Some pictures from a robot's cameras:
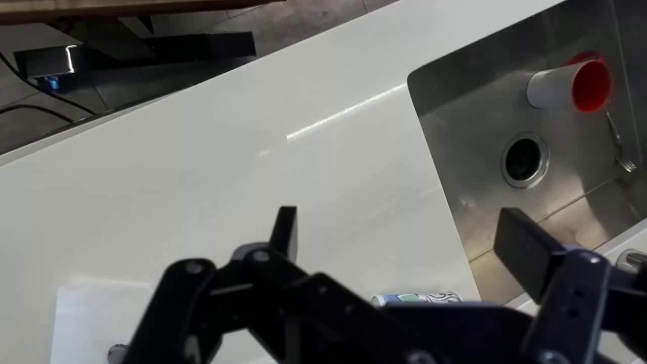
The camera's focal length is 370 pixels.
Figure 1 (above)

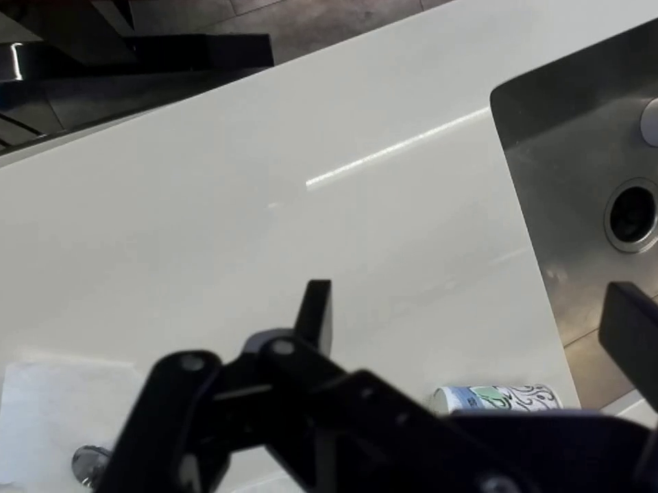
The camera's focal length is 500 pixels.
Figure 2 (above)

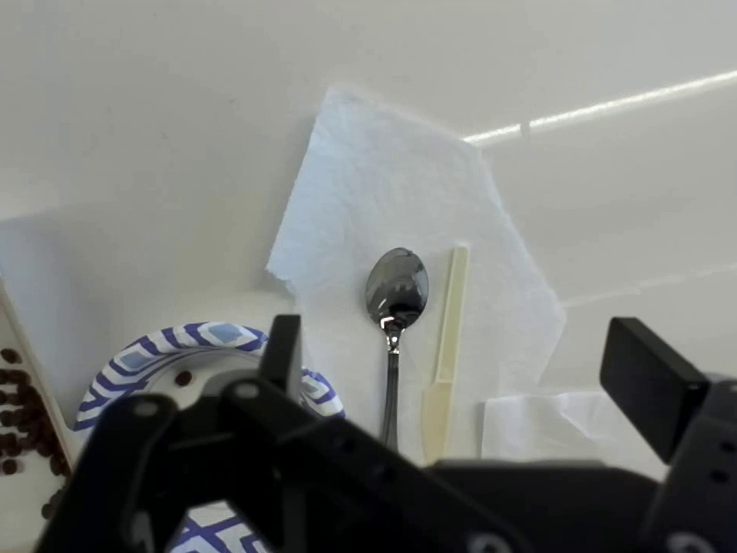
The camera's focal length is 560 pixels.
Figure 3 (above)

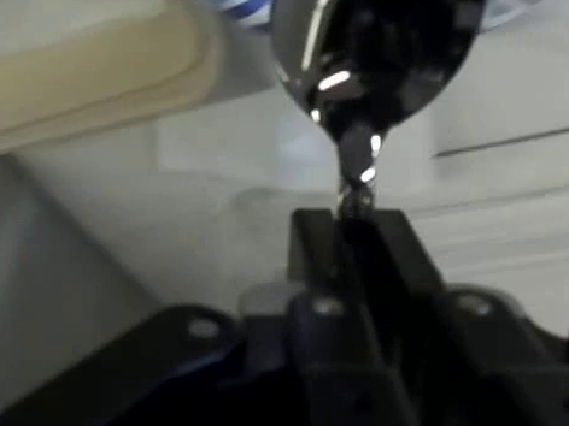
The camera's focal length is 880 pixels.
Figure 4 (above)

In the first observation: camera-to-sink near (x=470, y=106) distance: 717 mm
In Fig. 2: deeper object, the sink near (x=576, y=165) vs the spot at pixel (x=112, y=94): The spot at pixel (x=112, y=94)
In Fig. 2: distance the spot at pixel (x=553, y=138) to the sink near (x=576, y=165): 57 mm
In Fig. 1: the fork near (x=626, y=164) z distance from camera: 843 mm
